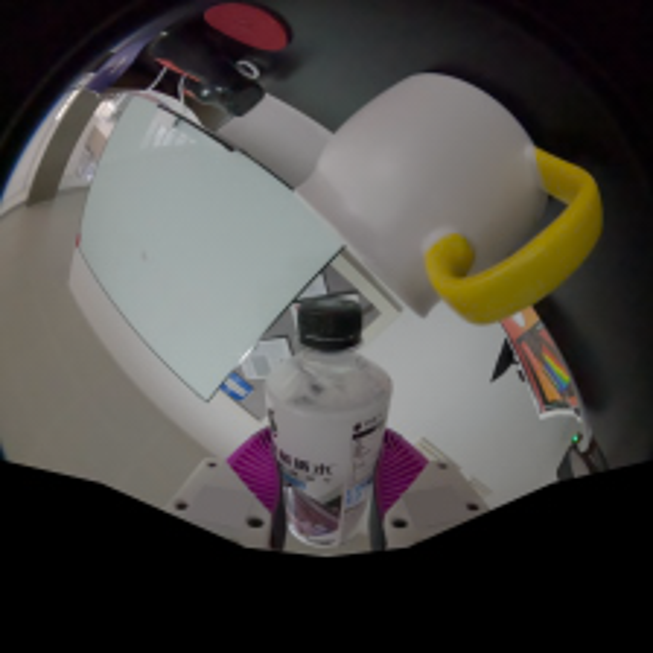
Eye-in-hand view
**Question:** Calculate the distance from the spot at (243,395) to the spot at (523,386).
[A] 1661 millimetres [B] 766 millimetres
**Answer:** A

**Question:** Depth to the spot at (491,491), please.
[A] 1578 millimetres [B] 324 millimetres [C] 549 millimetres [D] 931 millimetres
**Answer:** A

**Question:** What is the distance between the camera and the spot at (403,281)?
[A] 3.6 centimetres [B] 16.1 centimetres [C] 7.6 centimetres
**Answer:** C

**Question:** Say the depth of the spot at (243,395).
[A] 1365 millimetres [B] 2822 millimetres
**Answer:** A

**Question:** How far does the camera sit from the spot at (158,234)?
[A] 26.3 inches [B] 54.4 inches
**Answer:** A

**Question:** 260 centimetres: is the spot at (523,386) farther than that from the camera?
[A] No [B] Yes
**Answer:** A

